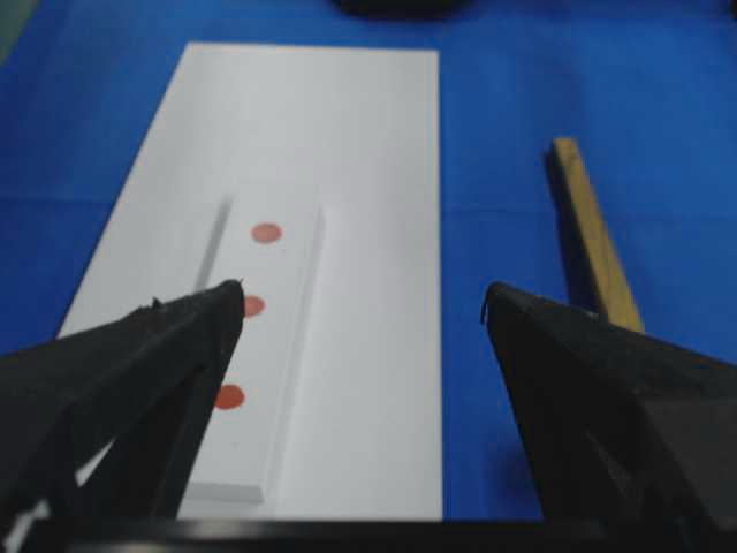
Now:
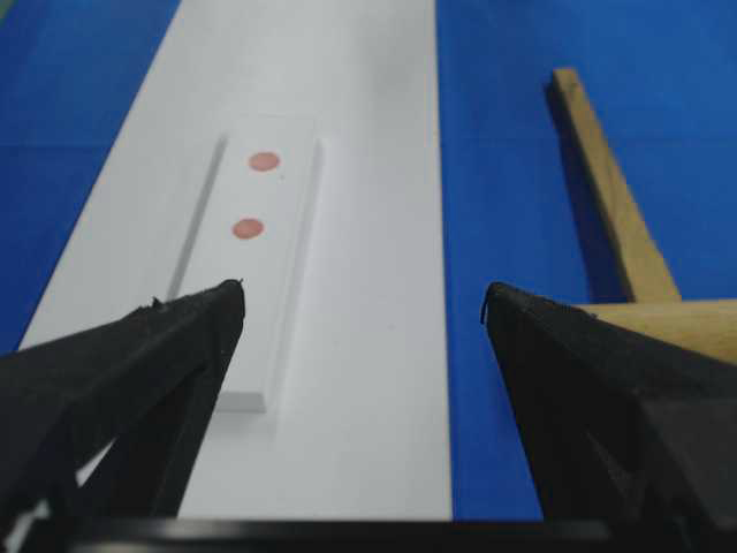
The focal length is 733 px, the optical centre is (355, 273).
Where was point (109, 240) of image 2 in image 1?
[111, 308]
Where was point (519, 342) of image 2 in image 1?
on the gripper
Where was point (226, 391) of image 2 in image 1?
[226, 483]
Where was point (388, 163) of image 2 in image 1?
[389, 234]
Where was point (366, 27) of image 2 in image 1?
[369, 84]
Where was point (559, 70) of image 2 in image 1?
[559, 140]
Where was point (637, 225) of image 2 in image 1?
[632, 314]
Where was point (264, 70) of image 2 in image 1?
[267, 128]
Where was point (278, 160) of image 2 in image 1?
[279, 232]
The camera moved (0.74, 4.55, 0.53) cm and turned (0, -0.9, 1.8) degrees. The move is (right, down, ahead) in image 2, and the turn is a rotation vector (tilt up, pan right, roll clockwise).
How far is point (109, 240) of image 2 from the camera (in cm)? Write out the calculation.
Same point in image 1: (111, 308)
Lens distortion: small
Without the rotation = (111, 308) rotated by (0, 0.9, -1.8) degrees = (125, 315)
Shift in y = 315 - 240 = 75 px
Pixels from centre = 315 - 273 = 42 px
Depth = (focal length * move down - pixels from centre * move ahead) / shift = (733 * 4.55 - 42 * 0.53) / 75 = (3335.15 - 22.26) / 75 = 3312.89 / 75 = 44.2 cm
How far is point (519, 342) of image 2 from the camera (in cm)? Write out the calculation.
Same point in image 1: it moves with the camera, so can't triangulate
Depth ~ 13.9 cm
